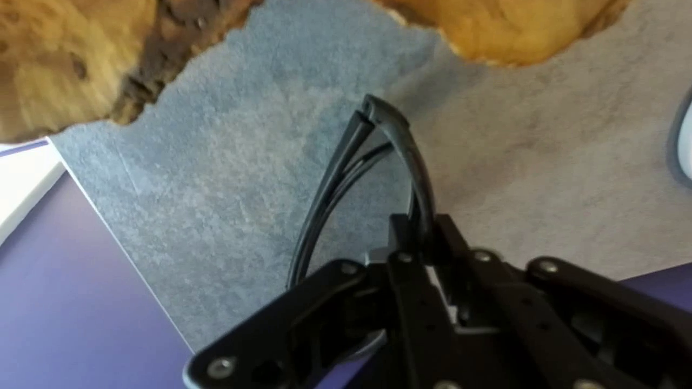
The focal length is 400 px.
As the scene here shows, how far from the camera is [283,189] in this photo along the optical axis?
17.3 centimetres

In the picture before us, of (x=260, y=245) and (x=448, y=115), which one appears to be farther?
(x=260, y=245)

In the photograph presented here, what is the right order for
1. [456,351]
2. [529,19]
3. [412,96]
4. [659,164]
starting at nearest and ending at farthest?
[456,351] → [529,19] → [412,96] → [659,164]

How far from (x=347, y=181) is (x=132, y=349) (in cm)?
27.0

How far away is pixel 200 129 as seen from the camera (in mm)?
152

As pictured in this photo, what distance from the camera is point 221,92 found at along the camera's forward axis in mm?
146

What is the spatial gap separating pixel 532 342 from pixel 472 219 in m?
0.12

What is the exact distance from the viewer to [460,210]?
0.651 feet

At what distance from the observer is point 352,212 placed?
18.7 centimetres

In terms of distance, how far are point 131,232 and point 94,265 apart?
331 millimetres

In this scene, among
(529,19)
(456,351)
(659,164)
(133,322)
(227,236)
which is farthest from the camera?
(133,322)

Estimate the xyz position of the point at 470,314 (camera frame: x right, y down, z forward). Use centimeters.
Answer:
(3.8, 3.7, 12.3)

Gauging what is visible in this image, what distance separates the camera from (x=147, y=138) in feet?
0.49

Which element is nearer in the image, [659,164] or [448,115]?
[448,115]

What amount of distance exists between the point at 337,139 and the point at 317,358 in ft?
0.29

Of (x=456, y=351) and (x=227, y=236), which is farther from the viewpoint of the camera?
(x=227, y=236)

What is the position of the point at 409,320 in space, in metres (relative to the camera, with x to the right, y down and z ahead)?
(0.014, 0.028, 0.091)

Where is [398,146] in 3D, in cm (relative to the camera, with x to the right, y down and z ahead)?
(1.8, -1.8, 14.5)

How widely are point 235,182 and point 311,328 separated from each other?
0.09 metres

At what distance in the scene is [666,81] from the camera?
0.580ft

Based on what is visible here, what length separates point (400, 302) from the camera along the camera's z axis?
98mm

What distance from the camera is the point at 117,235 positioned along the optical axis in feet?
0.56
